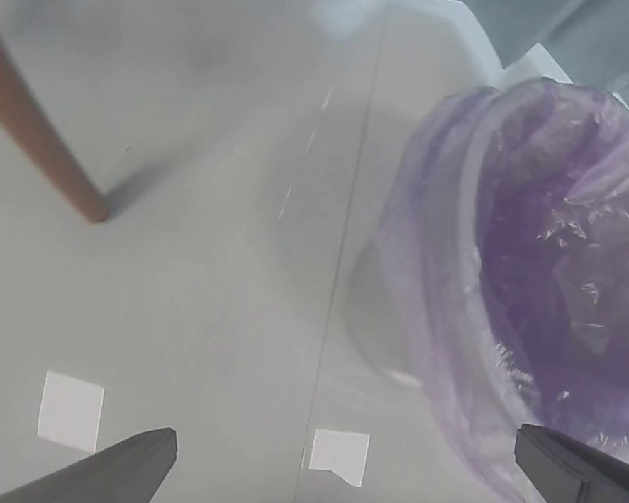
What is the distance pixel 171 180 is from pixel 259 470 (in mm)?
299

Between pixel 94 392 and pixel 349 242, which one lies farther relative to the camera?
pixel 349 242

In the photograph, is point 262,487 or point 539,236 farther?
point 262,487

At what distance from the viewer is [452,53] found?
49.2 centimetres

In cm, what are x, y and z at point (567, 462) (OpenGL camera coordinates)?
(5.4, -4.6, -6.1)

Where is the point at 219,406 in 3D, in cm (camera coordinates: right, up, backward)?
(-9.0, -14.4, -32.4)

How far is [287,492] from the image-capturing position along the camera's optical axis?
0.316 metres

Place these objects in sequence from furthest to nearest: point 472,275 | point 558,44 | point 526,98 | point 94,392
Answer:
point 558,44 → point 94,392 → point 526,98 → point 472,275

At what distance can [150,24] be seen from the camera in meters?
0.390

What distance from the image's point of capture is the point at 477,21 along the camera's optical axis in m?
0.517

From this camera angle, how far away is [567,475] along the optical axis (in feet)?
0.194

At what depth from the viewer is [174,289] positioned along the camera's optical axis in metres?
0.339

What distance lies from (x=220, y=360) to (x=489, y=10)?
23.37 inches

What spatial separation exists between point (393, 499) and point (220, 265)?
301 millimetres

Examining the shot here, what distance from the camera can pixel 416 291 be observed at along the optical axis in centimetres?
17.3

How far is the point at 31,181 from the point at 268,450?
361mm

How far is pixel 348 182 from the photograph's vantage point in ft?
1.321

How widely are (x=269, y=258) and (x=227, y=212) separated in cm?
6.3

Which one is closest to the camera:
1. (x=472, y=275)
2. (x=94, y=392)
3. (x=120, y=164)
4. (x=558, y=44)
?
(x=472, y=275)

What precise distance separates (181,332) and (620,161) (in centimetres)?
38.5

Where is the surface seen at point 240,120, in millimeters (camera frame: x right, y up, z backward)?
(-83, 145, -390)

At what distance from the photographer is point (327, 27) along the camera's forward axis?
44.4 cm

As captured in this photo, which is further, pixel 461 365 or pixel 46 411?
pixel 46 411
